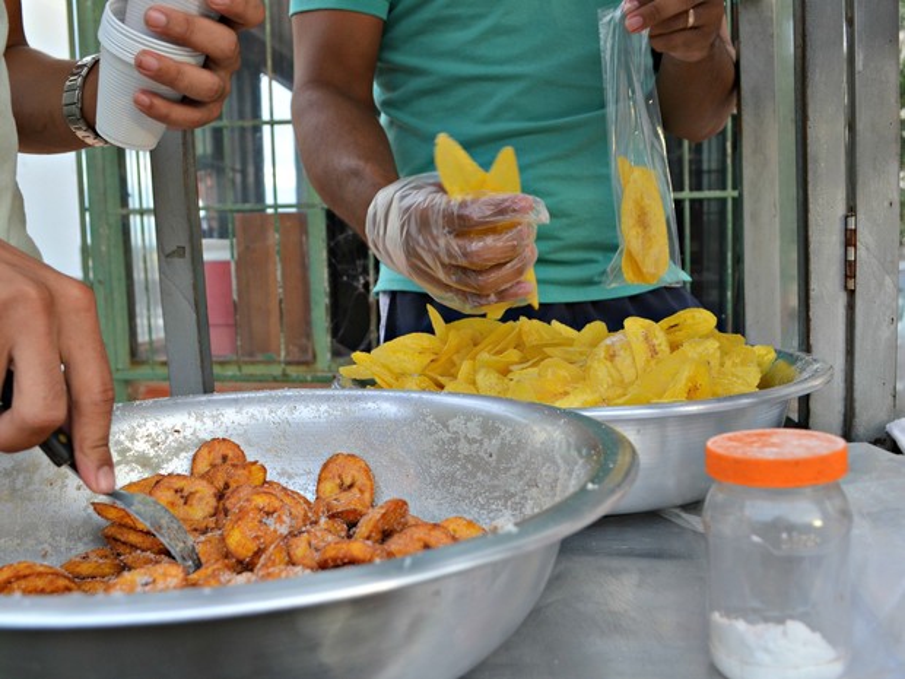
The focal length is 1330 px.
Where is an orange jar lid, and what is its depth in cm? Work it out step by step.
Position in the image: (777, 457)
Endpoints: (705, 457), (847, 457)
Apparent size = 847 - 705 = 142 px
Actual size: about 8.0 cm
Distance from the camera = focal length * actual size / apparent size = 1330 * 8.0 / 142 = 74.9 cm
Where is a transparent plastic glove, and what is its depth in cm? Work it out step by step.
Position in the image: (457, 241)
Endpoints: (368, 215), (533, 263)
Apparent size = sqrt((533 - 368)^2 + (263 - 215)^2) = 172 px
Actual size: about 14.2 cm
Distance from the camera = focal length * actual size / apparent size = 1330 * 14.2 / 172 = 109.8 cm
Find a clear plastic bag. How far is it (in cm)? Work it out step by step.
Position in the image: (637, 159)
Endpoints: (619, 8), (651, 282)
Apparent size = sqrt((651 - 619)^2 + (282 - 8)^2) = 276 px
Actual size: about 26.7 cm
Distance from the camera = focal length * actual size / apparent size = 1330 * 26.7 / 276 = 128.7 cm
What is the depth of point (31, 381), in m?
0.724
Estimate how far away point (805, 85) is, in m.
1.140
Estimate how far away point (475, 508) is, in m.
0.912
